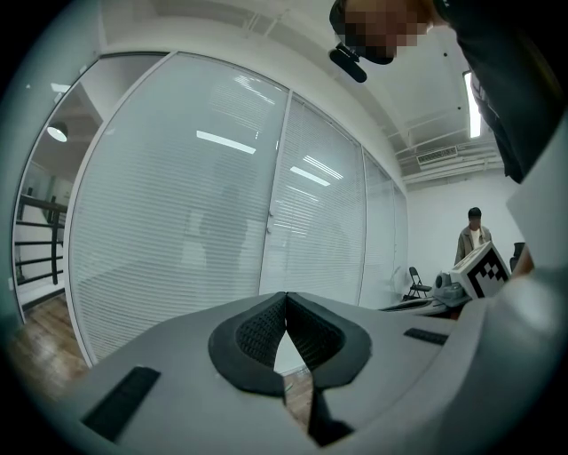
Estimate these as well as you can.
Q: Is the point at column 406, row 199 out past 5 feet from the camera?
A: Yes.
Q: I want to know how far the point at column 354, row 229 is from the camera.
A: 4.1 feet.
Q: What depth does the camera see the point at column 406, row 222 at?
A: 8.4 feet.
Q: I want to know how far the point at column 270, row 289 is from the camera.
A: 2.5 feet.
Q: Tell me if the point at column 391, row 140 is nearer to the camera than 4 feet.
A: No.
Q: From the camera's viewpoint, is the point at column 278, row 287 closer in than the point at column 205, row 147?
A: No.
Q: What's the 3D distance the point at column 406, row 199 to the point at column 391, row 140?
A: 5.1 feet.
